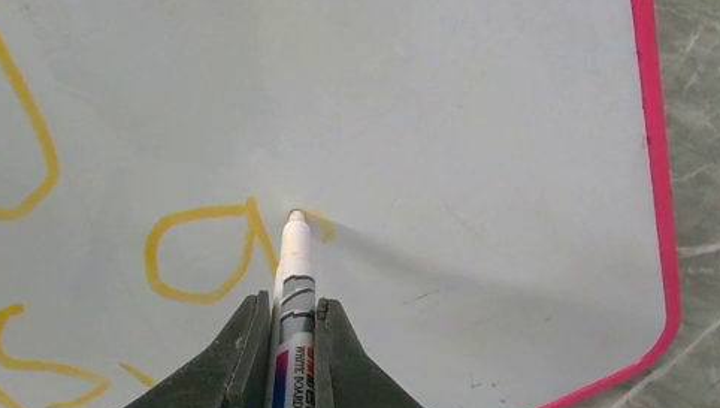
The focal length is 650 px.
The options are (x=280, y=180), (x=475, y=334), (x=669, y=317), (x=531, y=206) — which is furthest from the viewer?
(x=669, y=317)

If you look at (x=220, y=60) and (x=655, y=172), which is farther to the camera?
(x=655, y=172)

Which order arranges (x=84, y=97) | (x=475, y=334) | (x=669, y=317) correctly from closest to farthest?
(x=84, y=97)
(x=475, y=334)
(x=669, y=317)

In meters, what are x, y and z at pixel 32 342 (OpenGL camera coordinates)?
(-0.099, -0.042, -0.188)

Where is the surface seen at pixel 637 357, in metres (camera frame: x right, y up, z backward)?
(0.111, -0.062, -0.266)

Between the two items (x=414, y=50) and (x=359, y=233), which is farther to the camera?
(x=359, y=233)

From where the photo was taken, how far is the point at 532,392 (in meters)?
0.26

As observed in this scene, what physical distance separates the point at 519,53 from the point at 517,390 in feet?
0.45

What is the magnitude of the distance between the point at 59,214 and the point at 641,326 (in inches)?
8.42

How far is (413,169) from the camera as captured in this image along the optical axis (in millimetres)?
195

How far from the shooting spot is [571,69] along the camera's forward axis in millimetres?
193

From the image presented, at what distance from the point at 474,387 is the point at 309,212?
10.7 centimetres

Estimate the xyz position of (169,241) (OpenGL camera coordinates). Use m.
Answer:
(-0.056, -0.011, -0.185)

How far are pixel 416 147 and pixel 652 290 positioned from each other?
4.70 inches

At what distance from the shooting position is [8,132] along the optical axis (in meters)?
0.16

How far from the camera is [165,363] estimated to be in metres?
0.20

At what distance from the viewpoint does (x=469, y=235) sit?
21.2 cm

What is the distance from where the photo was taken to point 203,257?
7.50 inches

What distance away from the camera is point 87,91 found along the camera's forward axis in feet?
0.52

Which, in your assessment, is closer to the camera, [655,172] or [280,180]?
[280,180]

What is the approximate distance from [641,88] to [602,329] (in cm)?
9.7

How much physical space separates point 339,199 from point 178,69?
0.196ft

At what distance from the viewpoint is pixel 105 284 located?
18.6 centimetres
